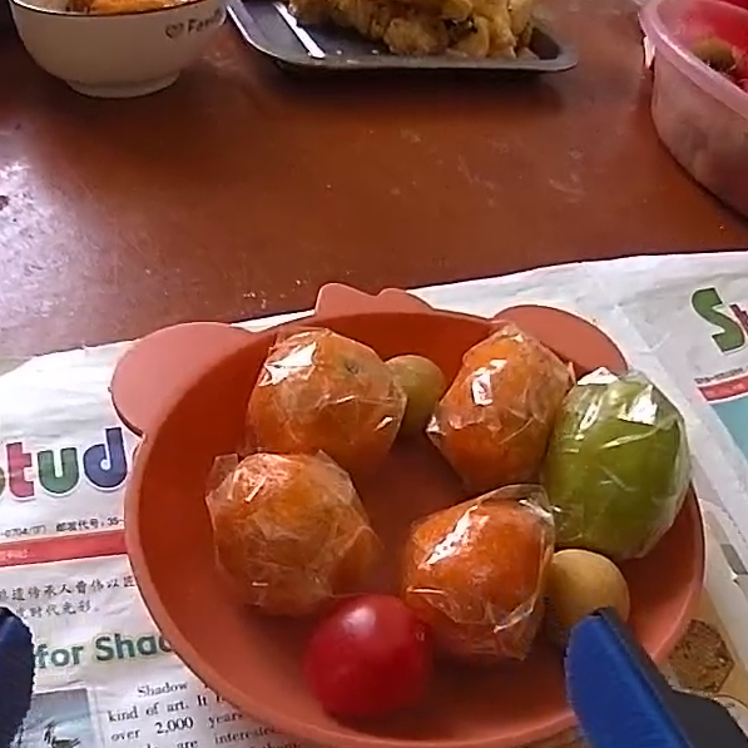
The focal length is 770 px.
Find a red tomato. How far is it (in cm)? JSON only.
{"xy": [370, 650], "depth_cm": 16.4}
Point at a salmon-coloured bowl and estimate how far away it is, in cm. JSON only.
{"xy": [182, 385], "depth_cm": 20.9}
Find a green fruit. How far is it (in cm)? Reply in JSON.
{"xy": [613, 469], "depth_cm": 18.7}
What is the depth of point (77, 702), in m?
0.177
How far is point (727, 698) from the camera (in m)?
0.191
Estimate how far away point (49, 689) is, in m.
0.178
